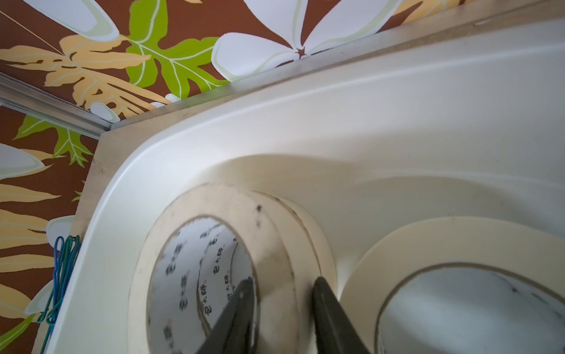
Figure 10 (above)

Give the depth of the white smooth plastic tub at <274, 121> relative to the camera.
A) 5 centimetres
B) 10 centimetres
B
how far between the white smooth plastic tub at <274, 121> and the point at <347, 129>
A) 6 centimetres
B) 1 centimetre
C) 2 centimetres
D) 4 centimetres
D
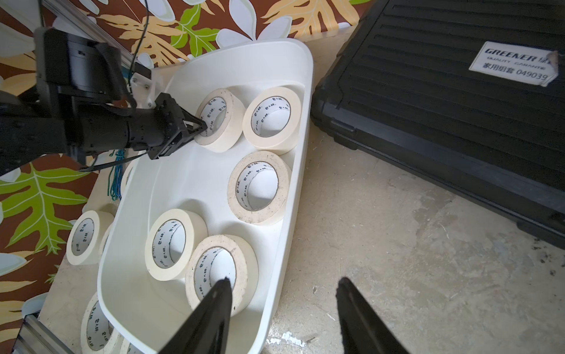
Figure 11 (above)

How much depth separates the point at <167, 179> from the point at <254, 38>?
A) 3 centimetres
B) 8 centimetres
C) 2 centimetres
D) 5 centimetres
B
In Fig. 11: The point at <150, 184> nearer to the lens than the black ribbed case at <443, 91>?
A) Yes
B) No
B
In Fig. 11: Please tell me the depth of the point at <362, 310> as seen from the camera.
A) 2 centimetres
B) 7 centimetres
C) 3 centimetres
B
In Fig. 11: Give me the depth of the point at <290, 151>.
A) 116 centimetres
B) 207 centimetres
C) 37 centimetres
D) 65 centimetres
C
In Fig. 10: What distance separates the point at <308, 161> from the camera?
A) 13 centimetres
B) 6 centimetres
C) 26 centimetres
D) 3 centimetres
A
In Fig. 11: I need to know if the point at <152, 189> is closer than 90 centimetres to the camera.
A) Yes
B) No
A
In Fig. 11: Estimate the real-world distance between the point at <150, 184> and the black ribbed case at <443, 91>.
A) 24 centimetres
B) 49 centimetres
B
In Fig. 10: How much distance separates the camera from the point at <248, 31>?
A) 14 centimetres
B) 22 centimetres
B
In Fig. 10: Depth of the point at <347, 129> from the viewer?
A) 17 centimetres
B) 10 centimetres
B
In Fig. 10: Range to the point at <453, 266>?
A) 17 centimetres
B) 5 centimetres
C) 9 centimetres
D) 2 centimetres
C
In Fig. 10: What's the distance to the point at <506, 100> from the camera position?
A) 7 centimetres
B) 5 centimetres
A
